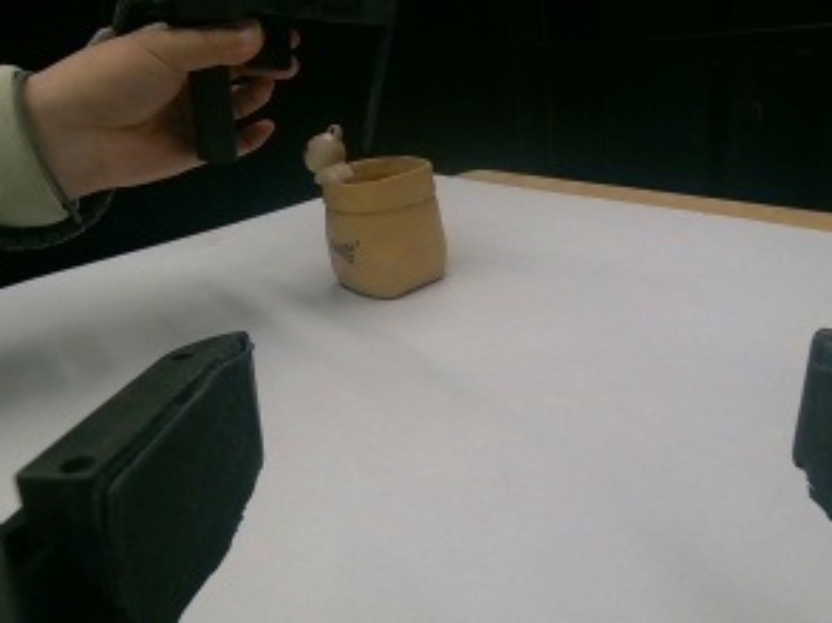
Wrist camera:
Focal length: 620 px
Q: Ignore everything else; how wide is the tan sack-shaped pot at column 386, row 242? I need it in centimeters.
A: 7.3 cm
